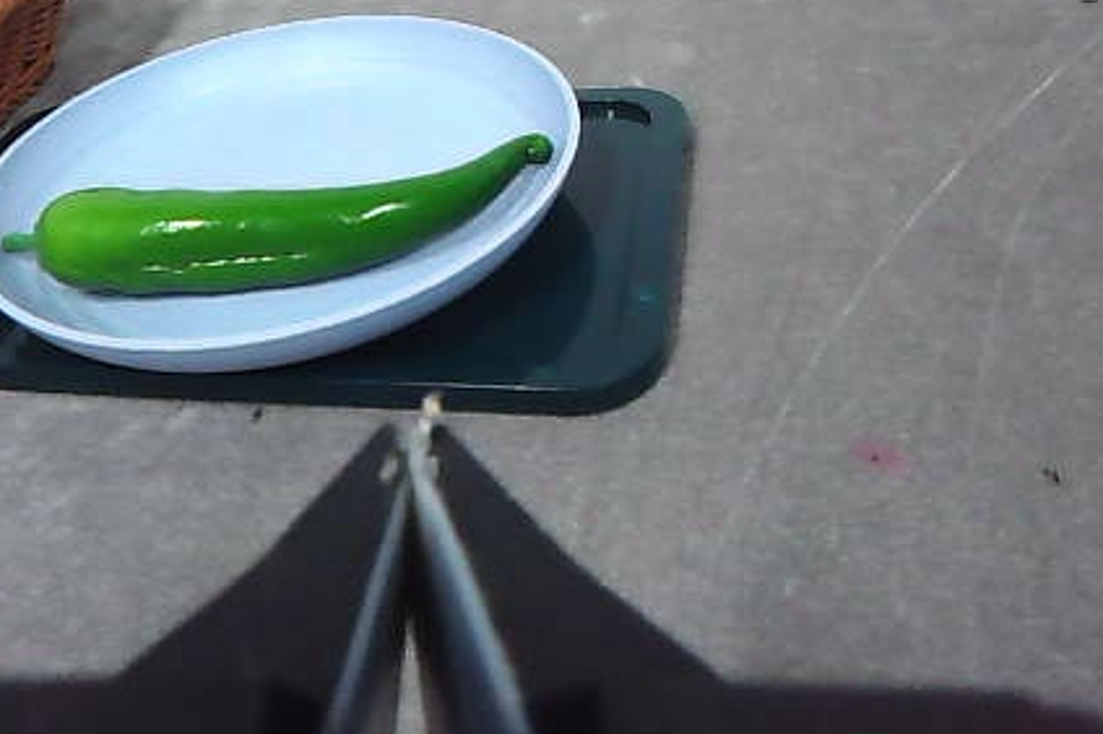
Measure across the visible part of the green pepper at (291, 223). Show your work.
True size ≈ 13.7 cm
Edges: (39, 255), (493, 199)
Apparent size = √((493 − 39)² + (255 − 199)²) = 457 px
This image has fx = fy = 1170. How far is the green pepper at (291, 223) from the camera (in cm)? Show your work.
Distance from the camera = focal length × true size / apparent size = 1170 × 13.7 / 457 = 35.1 cm
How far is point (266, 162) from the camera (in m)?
0.41
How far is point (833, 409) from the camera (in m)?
0.29
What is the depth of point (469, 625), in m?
0.09
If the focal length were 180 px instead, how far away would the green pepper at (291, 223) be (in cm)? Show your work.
Distance from the camera = focal length × true size / apparent size = 180 × 13.7 / 457 = 5.4 cm
